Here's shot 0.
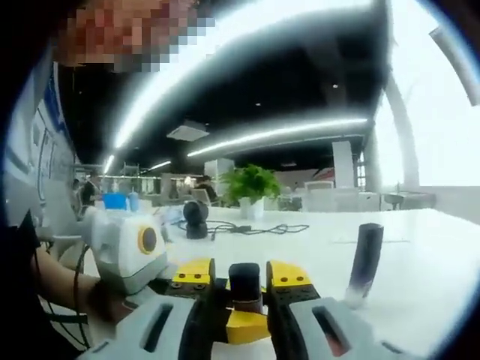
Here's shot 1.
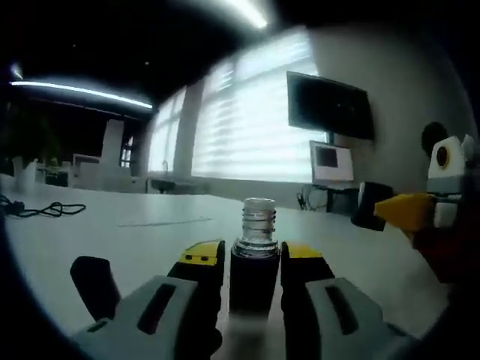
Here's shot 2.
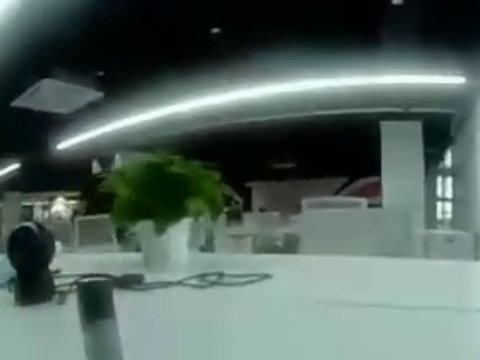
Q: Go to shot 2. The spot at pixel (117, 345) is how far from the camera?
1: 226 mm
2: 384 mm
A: 1
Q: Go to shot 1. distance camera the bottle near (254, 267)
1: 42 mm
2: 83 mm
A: 2
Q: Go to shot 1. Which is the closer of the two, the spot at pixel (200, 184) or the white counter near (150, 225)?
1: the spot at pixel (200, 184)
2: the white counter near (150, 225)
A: 2
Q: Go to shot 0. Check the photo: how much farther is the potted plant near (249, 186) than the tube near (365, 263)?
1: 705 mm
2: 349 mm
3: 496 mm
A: 1
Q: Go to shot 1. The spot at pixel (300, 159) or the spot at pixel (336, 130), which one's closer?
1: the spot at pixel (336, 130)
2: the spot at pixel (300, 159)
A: 1
